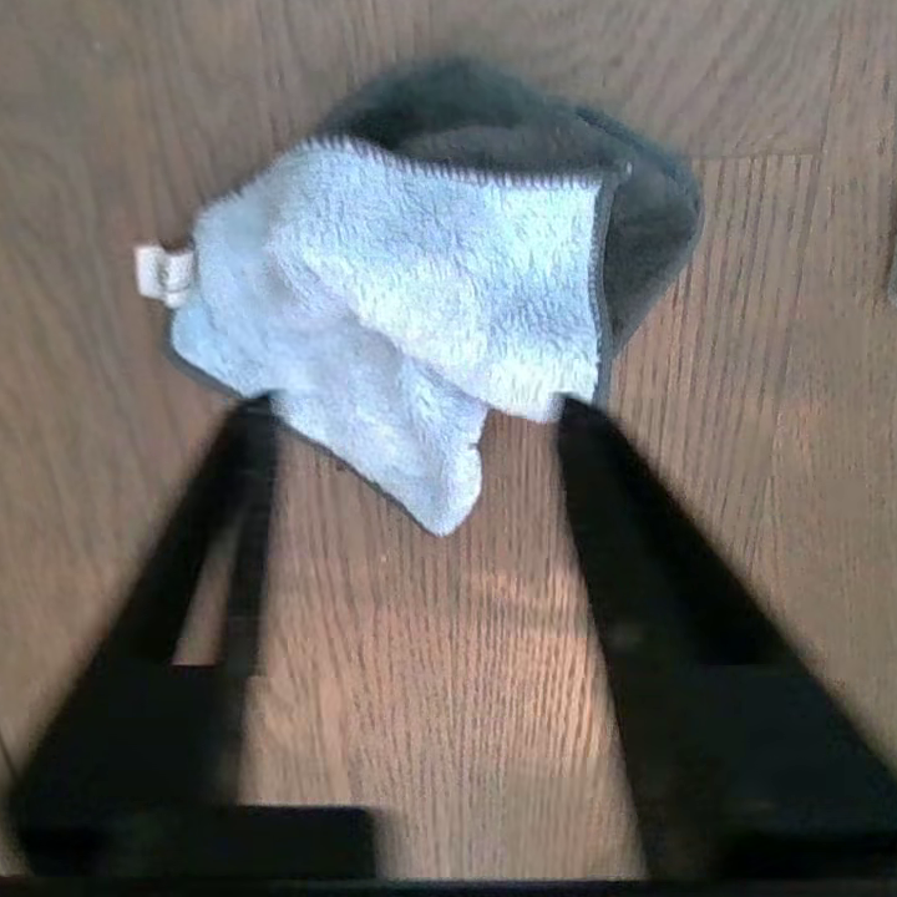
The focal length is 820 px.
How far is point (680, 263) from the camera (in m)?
0.283
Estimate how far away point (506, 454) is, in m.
0.327
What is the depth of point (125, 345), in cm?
32.0
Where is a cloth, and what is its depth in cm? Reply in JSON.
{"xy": [444, 257], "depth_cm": 23.2}
